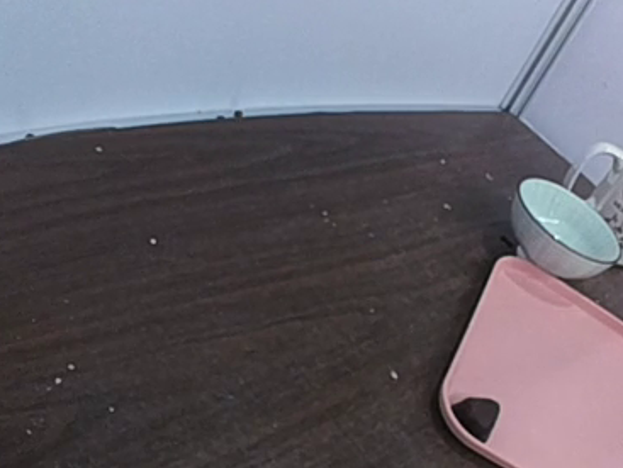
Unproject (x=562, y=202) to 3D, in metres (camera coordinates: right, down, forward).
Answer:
(0.239, -0.034, 0.511)

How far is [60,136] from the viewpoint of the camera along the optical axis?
42.2cm

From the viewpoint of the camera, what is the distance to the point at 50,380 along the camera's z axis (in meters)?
0.27

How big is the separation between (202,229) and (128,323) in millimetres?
99

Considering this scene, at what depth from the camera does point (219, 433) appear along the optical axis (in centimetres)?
28.0

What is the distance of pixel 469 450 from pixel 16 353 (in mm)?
266

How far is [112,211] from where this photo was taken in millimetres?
380

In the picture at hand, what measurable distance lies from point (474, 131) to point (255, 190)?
35.8 cm

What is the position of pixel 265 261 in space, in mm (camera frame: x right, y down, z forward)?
(-31, 19, 389)

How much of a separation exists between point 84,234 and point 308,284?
0.504ft

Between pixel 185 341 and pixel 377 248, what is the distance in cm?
18.1

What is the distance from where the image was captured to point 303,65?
57.5 cm

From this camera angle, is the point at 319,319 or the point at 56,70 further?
the point at 56,70

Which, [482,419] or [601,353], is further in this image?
[601,353]

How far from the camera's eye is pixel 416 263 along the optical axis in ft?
1.45

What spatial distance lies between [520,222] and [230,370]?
11.08 inches

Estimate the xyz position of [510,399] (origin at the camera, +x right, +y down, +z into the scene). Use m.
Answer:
(0.133, 0.111, 0.358)

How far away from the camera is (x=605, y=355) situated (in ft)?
1.41

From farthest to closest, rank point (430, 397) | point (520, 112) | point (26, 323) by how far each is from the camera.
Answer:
1. point (520, 112)
2. point (430, 397)
3. point (26, 323)

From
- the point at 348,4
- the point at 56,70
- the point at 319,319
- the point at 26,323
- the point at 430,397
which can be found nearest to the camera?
the point at 26,323

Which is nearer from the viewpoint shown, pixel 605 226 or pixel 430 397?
pixel 430 397

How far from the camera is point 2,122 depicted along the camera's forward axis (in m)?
0.42

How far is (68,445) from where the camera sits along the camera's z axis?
0.810 feet
